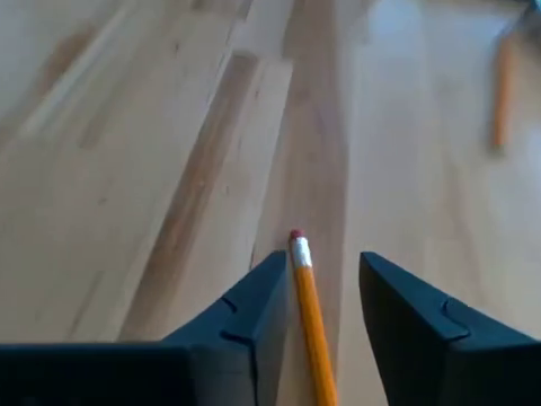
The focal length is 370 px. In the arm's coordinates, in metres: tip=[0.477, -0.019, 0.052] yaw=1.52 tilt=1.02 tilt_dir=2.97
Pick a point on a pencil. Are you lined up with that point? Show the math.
Pencil: at (313, 316)
Spot straight below the gripper: (295, 327)
Gap right in the image ≈ 0.008 m
Gap up in the image ≈ 0.004 m
Image right, in the arm's axes = (cos(yaw), sin(yaw)) = (cos(1.52), sin(1.52)) = (0.051, 0.999)
Image up, in the arm's axes = (-sin(yaw), cos(yaw)) = (-0.999, 0.051)
Move = gap right · image right + gap up · image up = 0.008 · (0.051, 0.999) + 0.004 · (-0.999, 0.051) = (-0.004, 0.008) m
Target = tip + move = (0.477, -0.019) + (-0.004, 0.008) = (0.473, -0.011) m
Distance to move = √((-0.004)² + 0.008²) = 0.009 m
Lined up (within 0.02 m)? 0.009 < 0.02, so yes
